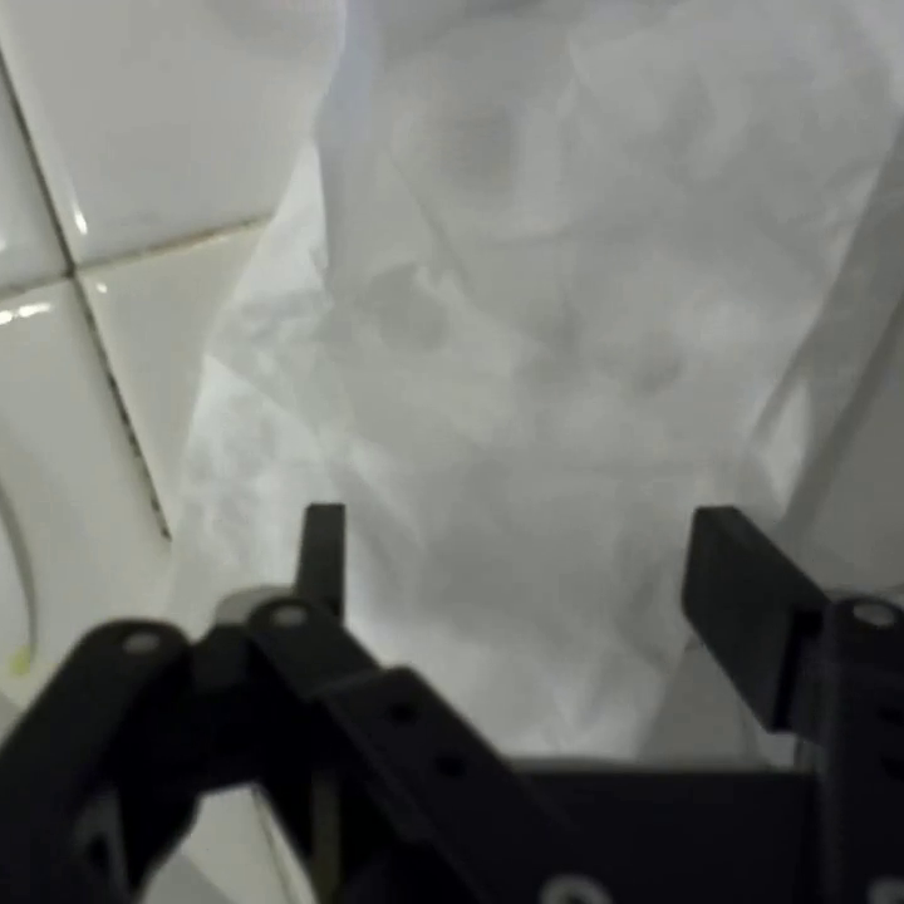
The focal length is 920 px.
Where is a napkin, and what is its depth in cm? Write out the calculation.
Location: (539, 328)
Endpoints: (323, 102), (840, 411)
Apparent size = √((840 - 323)² + (411 - 102)²) = 602 px
Actual size ≈ 11.5 cm
Distance from the camera = focal length · actual size / apparent size = 920 · 11.5 / 602 = 17.6 cm
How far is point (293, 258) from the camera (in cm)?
16.2
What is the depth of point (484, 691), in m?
0.18
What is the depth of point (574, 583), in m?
0.17
